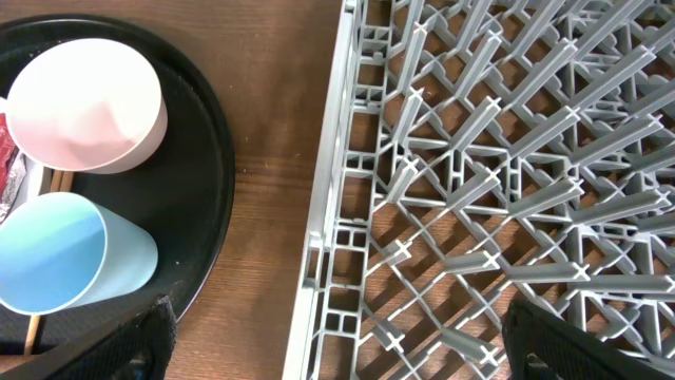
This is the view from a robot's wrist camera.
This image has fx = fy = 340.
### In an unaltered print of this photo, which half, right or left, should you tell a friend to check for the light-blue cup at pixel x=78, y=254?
Left.

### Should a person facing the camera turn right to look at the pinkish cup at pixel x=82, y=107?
Yes.

